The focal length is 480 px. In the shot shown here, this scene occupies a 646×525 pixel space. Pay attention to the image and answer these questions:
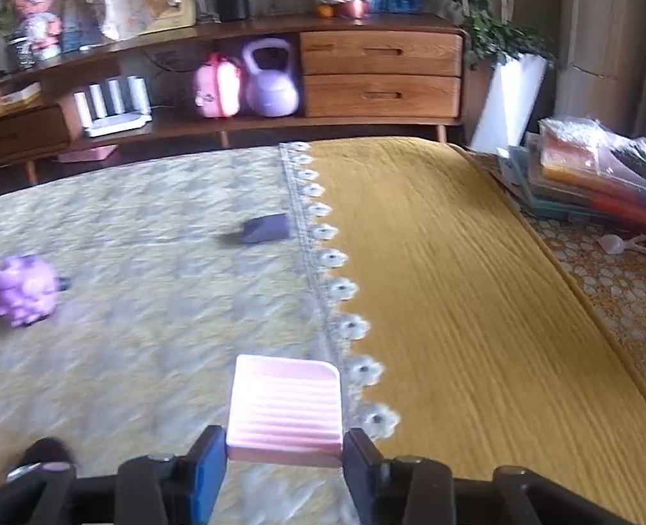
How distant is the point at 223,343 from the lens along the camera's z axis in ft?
0.911

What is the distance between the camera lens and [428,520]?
2.63 inches

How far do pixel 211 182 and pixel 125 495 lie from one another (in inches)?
16.00

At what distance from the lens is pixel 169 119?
1628mm

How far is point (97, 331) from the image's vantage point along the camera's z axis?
0.288 meters

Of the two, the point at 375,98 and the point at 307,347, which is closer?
the point at 307,347

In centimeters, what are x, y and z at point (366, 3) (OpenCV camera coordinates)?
(15.6, -87.5, 143.1)

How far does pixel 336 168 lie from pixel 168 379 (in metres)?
0.280

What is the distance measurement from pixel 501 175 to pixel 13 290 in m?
0.439

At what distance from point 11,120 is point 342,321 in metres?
1.738

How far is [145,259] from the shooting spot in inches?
13.84

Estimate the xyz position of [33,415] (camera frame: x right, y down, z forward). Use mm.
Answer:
(-170, 86, 232)

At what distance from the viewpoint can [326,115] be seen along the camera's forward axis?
1.512 metres

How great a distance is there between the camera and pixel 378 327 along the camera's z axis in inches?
11.20

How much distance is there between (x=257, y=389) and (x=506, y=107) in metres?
1.600

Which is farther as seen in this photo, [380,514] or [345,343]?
[345,343]

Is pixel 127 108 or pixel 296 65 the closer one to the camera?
pixel 296 65

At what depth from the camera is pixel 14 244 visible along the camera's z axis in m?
0.389

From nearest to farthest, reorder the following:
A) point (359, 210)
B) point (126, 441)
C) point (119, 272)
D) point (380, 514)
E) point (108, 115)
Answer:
point (380, 514)
point (126, 441)
point (119, 272)
point (359, 210)
point (108, 115)

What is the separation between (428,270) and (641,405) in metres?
0.172

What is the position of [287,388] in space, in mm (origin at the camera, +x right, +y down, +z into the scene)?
(-10, 36, 133)

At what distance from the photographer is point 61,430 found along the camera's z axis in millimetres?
224

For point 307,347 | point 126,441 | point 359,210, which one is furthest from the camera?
point 359,210
